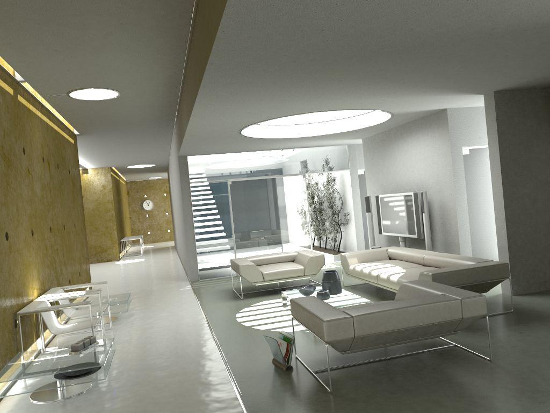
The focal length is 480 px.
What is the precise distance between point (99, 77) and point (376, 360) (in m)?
4.65

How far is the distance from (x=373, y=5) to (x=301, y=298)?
8.95ft

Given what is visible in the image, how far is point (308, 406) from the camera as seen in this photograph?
11.6 ft

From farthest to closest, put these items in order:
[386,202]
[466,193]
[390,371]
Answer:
[386,202], [466,193], [390,371]

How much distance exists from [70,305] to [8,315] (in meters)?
0.56

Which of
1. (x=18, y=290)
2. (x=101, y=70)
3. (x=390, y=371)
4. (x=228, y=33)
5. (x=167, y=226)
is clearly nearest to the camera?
(x=228, y=33)

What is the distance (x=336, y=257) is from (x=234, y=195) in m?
2.82

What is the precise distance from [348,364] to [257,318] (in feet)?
7.58

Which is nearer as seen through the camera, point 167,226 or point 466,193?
point 466,193

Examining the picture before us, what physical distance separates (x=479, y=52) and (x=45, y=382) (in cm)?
482

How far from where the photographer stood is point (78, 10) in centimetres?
402

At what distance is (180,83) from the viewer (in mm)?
6637

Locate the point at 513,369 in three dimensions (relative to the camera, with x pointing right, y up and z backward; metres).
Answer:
(1.94, -1.32, -3.87)

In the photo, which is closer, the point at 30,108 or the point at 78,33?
the point at 78,33

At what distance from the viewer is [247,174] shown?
10568 millimetres

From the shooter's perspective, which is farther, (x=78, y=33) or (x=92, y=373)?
(x=78, y=33)

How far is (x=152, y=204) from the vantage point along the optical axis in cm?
2465

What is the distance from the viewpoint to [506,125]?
20.6 feet

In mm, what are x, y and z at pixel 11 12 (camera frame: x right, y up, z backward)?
(-2174, 1599, -3923)

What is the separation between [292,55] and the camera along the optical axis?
3843 millimetres

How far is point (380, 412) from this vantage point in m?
3.34

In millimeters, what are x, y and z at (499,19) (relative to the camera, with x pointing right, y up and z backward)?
(1640, 1362, -3476)

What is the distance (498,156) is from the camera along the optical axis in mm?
6276
